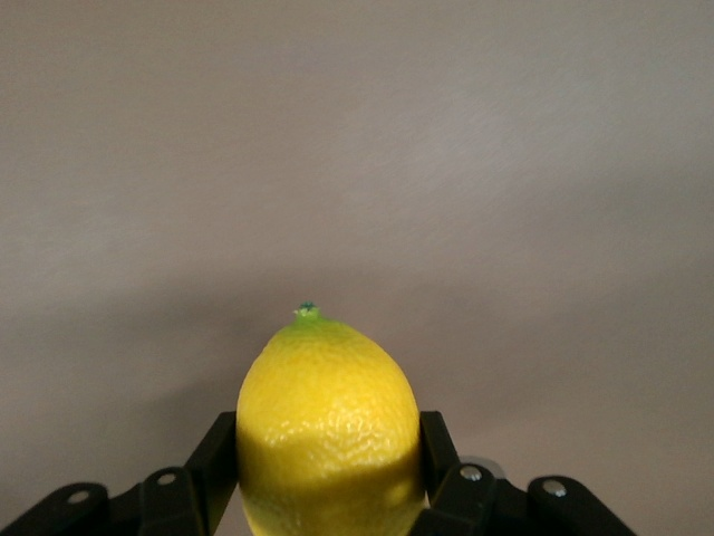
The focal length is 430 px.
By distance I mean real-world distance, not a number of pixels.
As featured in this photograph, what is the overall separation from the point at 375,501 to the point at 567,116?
0.21m

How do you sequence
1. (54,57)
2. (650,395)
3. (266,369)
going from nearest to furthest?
(266,369) < (54,57) < (650,395)

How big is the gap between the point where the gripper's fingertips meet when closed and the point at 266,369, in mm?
46

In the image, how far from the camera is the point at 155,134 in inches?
8.57

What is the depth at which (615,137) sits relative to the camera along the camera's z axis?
226mm

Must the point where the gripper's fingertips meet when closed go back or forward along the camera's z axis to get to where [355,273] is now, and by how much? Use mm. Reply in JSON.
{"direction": "forward", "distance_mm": 64}

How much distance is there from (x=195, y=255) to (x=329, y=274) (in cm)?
7.0

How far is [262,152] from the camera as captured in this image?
0.723 ft

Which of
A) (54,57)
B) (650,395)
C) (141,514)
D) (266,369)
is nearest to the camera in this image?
(141,514)

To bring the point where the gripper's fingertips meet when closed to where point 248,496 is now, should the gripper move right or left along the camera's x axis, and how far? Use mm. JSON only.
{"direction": "left", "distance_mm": 22}

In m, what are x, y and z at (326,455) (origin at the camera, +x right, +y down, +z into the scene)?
(-0.009, 0.050, 0.115)

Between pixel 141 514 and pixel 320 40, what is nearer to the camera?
pixel 141 514

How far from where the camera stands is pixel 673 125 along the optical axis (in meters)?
0.23

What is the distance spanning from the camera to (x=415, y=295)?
23.0cm

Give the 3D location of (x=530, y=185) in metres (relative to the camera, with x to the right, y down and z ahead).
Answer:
(0.090, -0.044, 0.227)

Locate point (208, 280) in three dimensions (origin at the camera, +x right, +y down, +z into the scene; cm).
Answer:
(-7.9, 0.6, 22.5)

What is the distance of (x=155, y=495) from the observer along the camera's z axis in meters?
0.10

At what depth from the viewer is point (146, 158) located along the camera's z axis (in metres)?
0.22

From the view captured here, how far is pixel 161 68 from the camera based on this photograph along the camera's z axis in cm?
21.5

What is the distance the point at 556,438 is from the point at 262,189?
0.21m

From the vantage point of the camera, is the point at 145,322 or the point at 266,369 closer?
the point at 266,369

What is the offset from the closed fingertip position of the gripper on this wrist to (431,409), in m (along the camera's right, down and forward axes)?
(0.050, 0.017, 0.073)

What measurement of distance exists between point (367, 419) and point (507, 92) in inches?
7.21

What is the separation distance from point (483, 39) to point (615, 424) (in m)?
0.22

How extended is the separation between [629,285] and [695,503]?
13.5 centimetres

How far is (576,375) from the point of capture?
0.24m

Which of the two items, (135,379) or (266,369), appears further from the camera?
(135,379)
